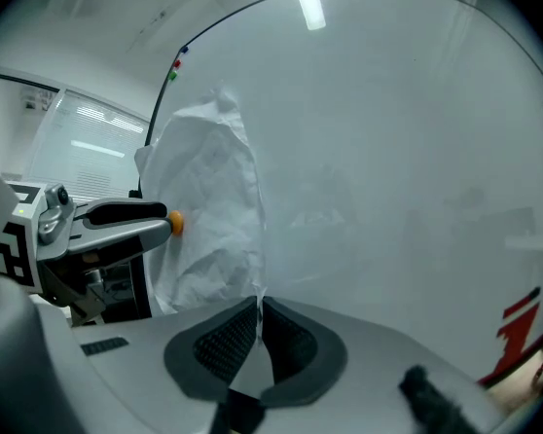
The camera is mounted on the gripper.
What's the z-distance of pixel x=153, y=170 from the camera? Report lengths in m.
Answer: About 0.189 metres
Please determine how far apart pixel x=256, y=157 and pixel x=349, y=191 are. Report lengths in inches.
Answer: About 3.2 inches
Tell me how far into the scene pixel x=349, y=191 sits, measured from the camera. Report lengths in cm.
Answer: About 9.6 centimetres
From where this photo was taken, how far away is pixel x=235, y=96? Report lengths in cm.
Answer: About 14.5 centimetres
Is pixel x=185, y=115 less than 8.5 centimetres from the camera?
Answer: No
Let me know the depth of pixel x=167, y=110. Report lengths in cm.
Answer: About 21.5 centimetres
